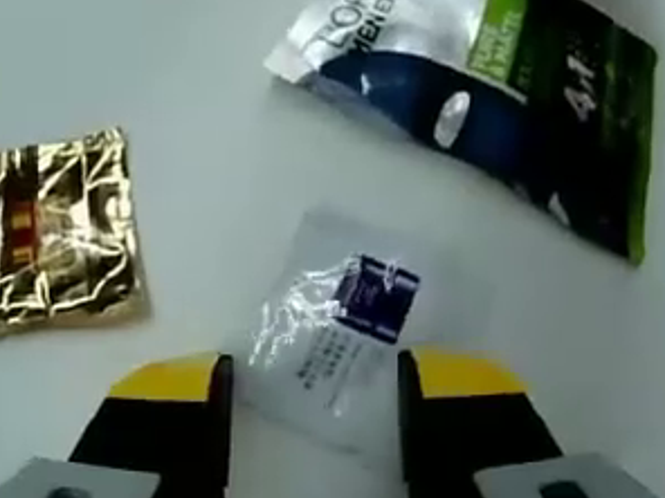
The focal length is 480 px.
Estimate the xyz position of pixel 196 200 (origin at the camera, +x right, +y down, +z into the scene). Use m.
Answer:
(-0.041, -0.014, 0.141)

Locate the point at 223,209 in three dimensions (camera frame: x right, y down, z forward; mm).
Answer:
(-33, -11, 141)

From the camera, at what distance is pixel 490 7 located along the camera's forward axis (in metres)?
0.17

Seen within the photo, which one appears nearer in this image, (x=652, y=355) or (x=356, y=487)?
(x=356, y=487)

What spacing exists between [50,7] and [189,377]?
6.15 inches

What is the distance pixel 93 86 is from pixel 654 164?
0.749 feet

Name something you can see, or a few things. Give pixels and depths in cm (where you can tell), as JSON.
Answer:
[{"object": "gold foil sachet", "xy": [55, 232], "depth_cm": 13.1}, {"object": "small clear sachet", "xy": [338, 315]}]

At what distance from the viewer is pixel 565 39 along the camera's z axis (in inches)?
6.91

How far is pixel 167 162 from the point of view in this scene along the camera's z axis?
0.466 ft

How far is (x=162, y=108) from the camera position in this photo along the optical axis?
146mm

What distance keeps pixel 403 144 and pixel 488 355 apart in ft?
0.24

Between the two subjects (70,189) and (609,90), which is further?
(609,90)

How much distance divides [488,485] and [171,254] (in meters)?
0.11

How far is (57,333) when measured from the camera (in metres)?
0.12

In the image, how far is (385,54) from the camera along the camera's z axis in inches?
6.32

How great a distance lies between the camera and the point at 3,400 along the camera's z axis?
11.6 centimetres

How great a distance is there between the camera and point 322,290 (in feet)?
0.46

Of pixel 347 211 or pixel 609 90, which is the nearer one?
pixel 347 211
